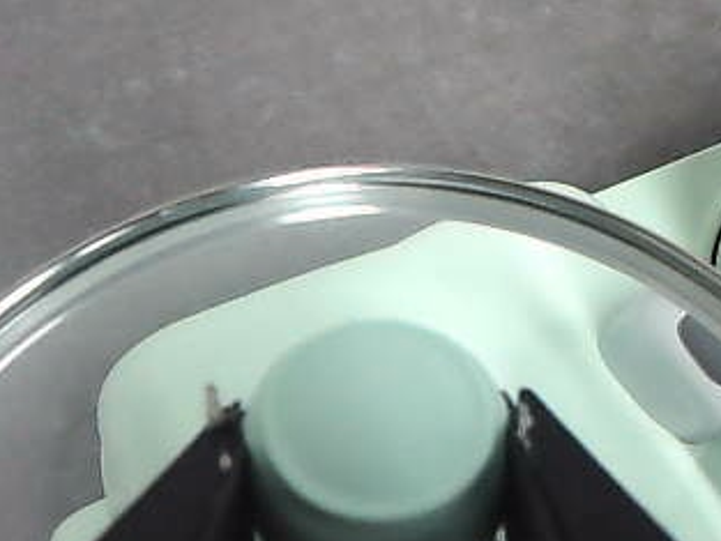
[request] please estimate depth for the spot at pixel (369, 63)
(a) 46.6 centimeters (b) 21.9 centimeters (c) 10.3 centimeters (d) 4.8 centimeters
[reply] a
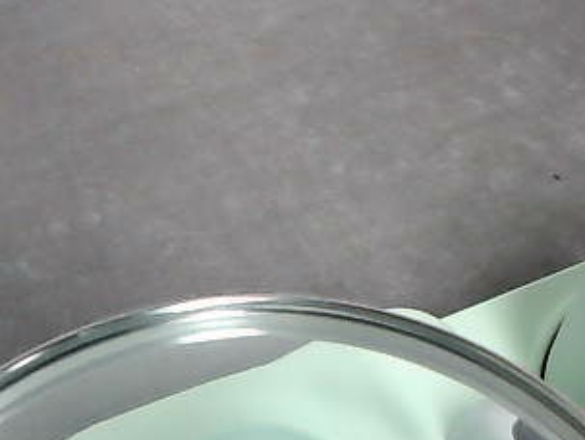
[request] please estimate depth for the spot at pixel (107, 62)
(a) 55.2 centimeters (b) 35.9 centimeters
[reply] a
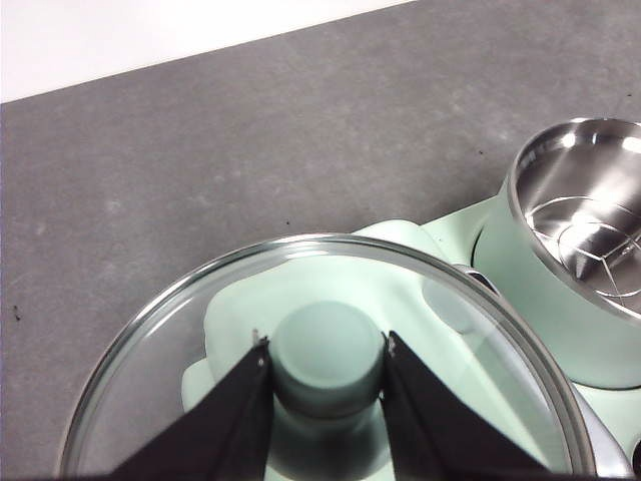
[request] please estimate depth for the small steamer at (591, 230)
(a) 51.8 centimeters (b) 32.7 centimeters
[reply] b
